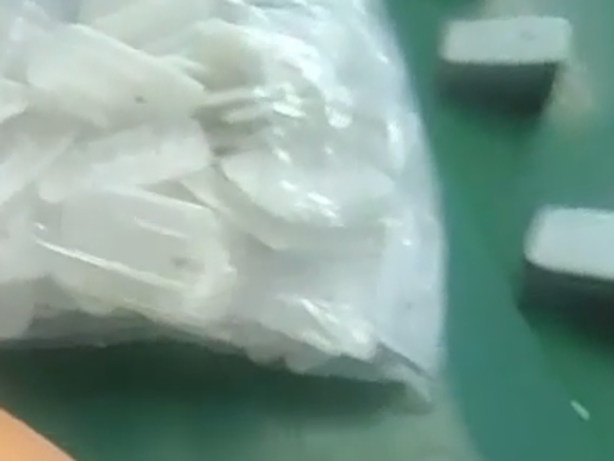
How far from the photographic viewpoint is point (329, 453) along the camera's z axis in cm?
39.2

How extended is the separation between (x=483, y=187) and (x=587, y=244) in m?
0.142

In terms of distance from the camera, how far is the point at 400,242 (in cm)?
41.1

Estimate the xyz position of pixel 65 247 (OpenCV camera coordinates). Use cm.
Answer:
(-9.0, 0.6, 35.6)

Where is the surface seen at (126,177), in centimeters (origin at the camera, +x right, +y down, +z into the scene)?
(-6.9, -2.0, 36.9)

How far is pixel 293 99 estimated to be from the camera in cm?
37.0

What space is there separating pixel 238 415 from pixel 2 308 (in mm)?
104

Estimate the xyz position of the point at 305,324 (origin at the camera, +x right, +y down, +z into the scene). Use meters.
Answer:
(-0.001, 0.036, 0.385)

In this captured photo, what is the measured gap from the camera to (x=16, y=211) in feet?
1.186

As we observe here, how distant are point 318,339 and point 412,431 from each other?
5.4 cm

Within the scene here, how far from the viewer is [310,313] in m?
0.385

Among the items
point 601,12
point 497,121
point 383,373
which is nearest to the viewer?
point 383,373

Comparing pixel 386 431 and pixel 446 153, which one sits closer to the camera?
pixel 386 431

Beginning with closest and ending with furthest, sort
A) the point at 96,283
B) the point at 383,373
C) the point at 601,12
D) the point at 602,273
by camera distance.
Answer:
the point at 96,283
the point at 383,373
the point at 602,273
the point at 601,12

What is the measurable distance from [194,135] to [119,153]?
31mm

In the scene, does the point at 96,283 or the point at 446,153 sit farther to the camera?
the point at 446,153

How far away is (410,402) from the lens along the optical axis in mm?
406

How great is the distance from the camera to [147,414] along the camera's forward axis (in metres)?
0.387

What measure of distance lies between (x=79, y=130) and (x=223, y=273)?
0.091 meters

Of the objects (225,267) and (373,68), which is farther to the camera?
(373,68)

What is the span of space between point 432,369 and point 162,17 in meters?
0.187

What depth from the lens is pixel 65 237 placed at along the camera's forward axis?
357mm

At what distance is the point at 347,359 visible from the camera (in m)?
0.396
